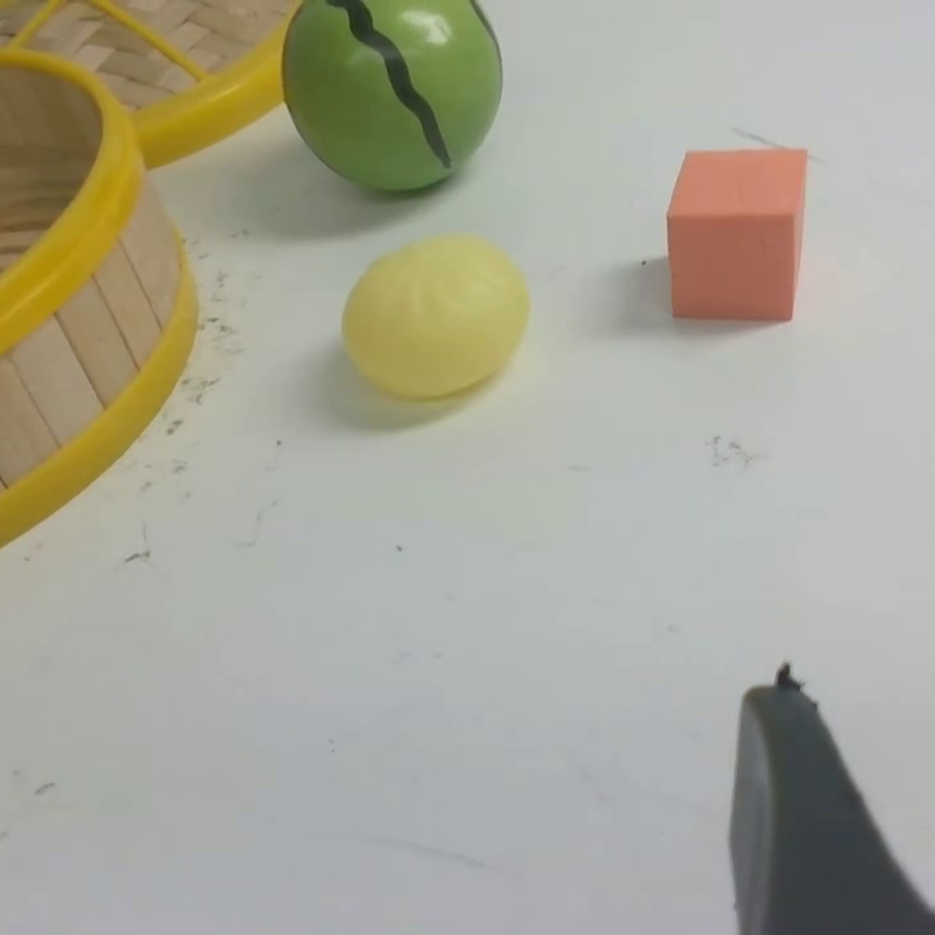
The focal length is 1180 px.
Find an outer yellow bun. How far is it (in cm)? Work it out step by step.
Pixel: (436, 313)
Edges: (351, 357), (523, 276)
Span in the image = √((523 - 351)² + (357 - 276)²) = 190 px
Physical span ≈ 5.2 cm
Distance from the camera = focal length × physical span / span in the image = 1180 × 5.2 / 190 = 32.3 cm
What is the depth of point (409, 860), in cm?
23.5
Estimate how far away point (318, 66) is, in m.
0.366
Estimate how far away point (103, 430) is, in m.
0.341
